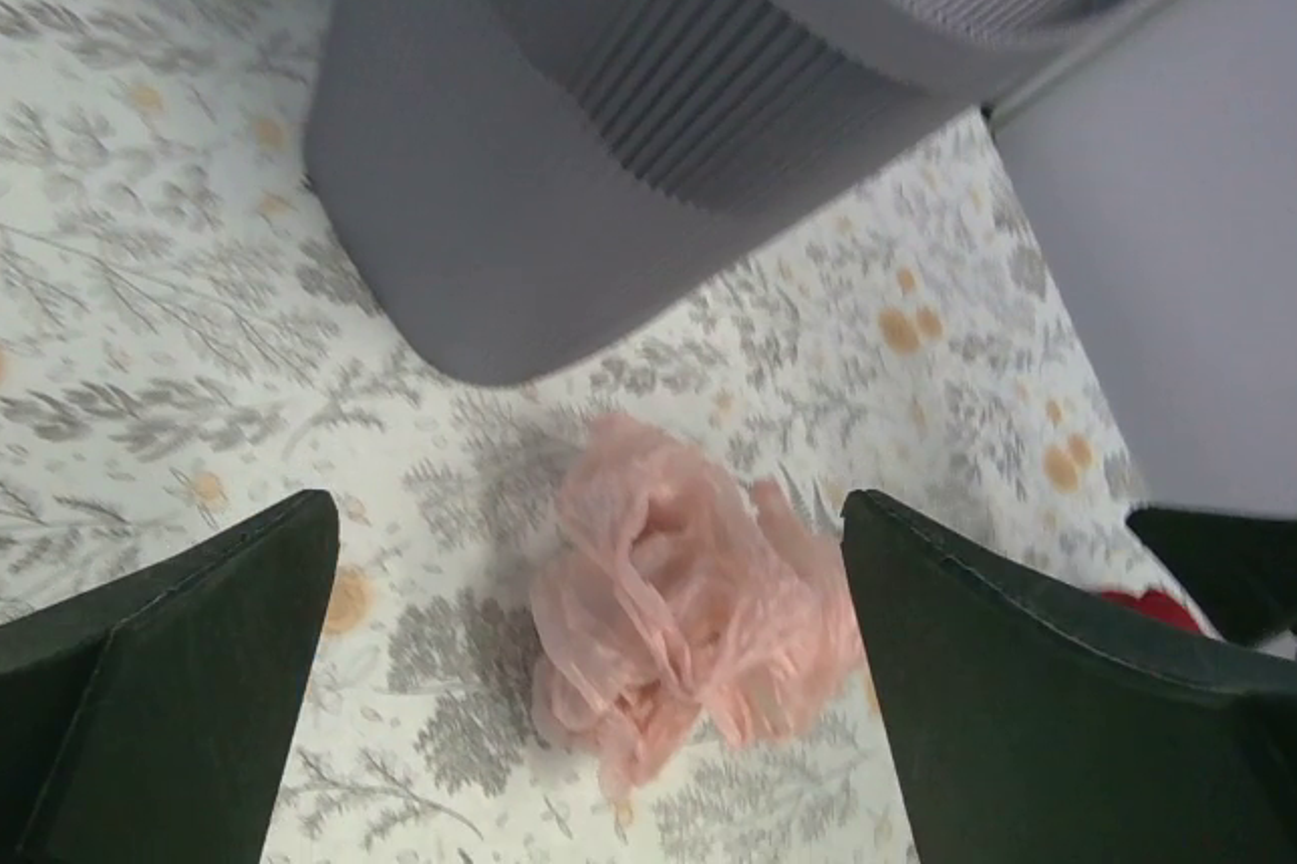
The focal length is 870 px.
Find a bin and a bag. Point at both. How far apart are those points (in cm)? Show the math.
Bin: pixel (593, 160), depth ≈ 28.3 cm
Bag: pixel (685, 593), depth ≈ 36.4 cm
Gap in the image plane ≈ 16.5 cm
Depth gap = 36.4 − 28.3 = 8.1 cm
Total distance = √(gap in the image plane² + depth gap²) = √(16.5² + 8.1²) = 18.4 cm
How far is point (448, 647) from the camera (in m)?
0.393
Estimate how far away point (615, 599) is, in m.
0.358
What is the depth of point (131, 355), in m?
0.374
